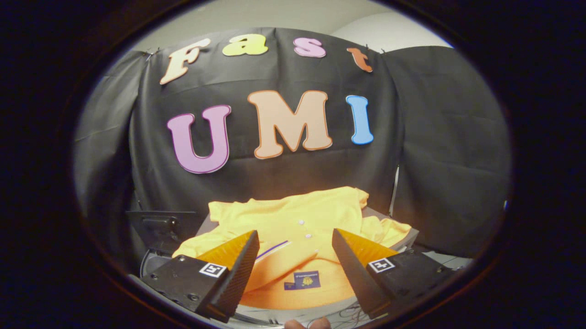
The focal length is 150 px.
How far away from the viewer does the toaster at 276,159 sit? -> not visible
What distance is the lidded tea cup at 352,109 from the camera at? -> not visible
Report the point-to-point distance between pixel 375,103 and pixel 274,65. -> approximately 55.6 centimetres
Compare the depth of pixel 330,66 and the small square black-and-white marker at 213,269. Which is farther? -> pixel 330,66
